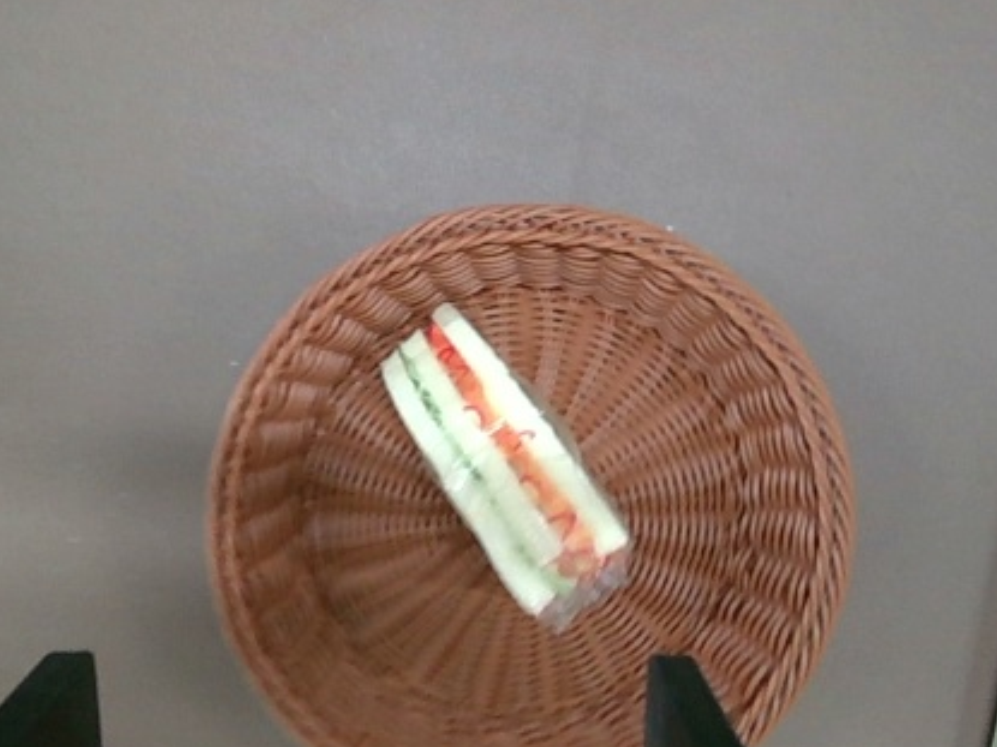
What's the actual width across the sandwich at column 503, row 474? Use a full sentence. -> The width across the sandwich at column 503, row 474 works out to 2.0 inches.
Calculate the distance from the sandwich at column 503, row 474 to the round reddish-brown wicker basket at column 731, row 575. Use a full sentence. -> The distance from the sandwich at column 503, row 474 to the round reddish-brown wicker basket at column 731, row 575 is 6.3 inches.
